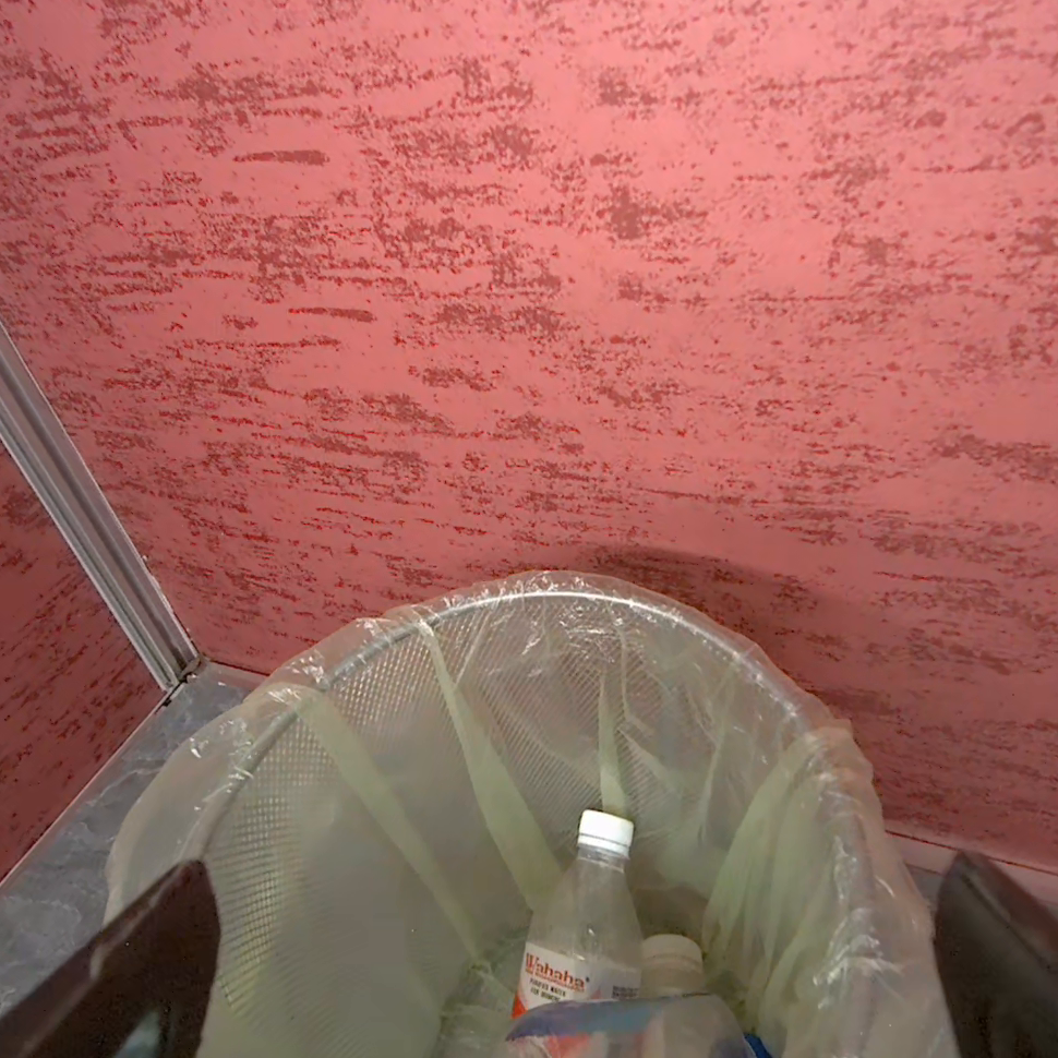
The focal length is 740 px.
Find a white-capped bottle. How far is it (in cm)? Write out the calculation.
Position in the image: (581, 962)
Edge pixels: (543, 910), (639, 928)
Apparent size = sqrt((639 - 543)^2 + (928 - 910)^2) = 98 px
Real size: about 5.5 cm
Distance from the camera = focal length * real size / apparent size = 740 * 5.5 / 98 = 41.5 cm
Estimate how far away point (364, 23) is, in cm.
34.7
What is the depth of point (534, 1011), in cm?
38.3
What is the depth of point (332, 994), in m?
0.367
